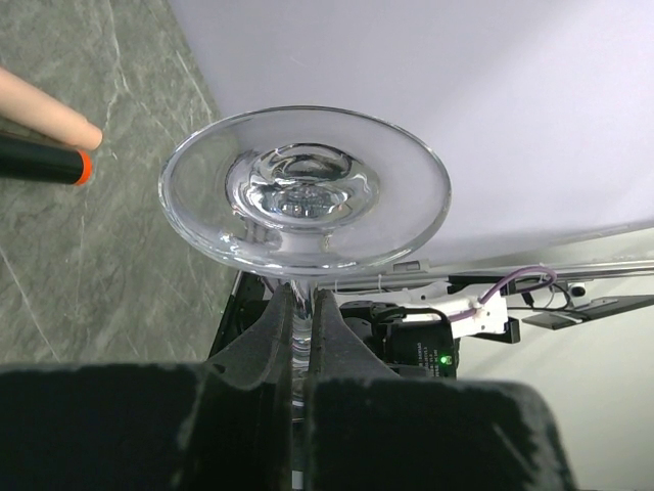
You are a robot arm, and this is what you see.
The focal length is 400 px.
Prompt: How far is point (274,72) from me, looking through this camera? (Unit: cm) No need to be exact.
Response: about 64 cm

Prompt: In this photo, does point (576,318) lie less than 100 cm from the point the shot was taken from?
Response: yes

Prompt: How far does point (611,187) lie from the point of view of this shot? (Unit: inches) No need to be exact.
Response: about 29 in

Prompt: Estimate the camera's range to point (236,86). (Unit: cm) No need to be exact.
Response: about 66 cm

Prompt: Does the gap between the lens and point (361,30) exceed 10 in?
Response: yes

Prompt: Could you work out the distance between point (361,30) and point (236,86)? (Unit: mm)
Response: about 221 mm

